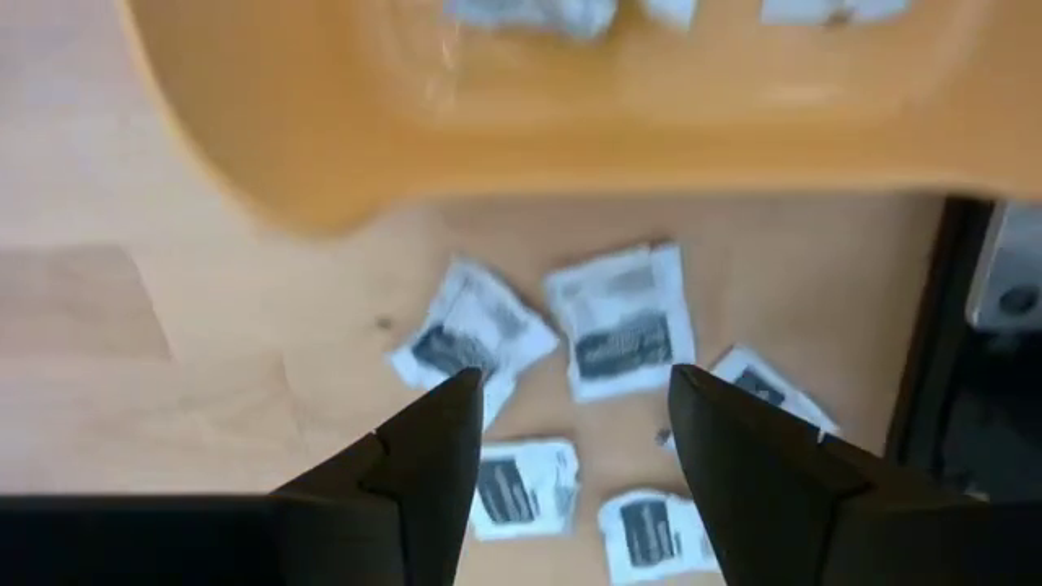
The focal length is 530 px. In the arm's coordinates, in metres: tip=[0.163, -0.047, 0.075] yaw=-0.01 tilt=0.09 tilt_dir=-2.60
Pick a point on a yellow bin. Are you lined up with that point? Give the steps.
Yellow bin: at (538, 113)
Spot straight below the gripper: (572, 253)
Offset right in the picture ≈ -0.012 m
Offset up in the picture ≈ 0.048 m
Picture right, in the arm's axes = (cos(yaw), sin(yaw)) = (cos(-0.01), sin(-0.01)) = (1.000, -0.010)
Picture up, in the arm's axes = (-sin(yaw), cos(yaw)) = (0.010, 1.000)
Move = offset right × picture right + offset up × picture up = -0.012 × (1.000, -0.010) + 0.048 × (0.010, 1.000) = (-0.012, 0.048) m
Goal = tip + move = (0.163, -0.047) + (-0.012, 0.048) = (0.151, 0.001) m
Length of the move = √((-0.012)² + 0.048²) = 0.049 m
Lined up (within 0.02 m)? 0.049 ≥ 0.02, so no
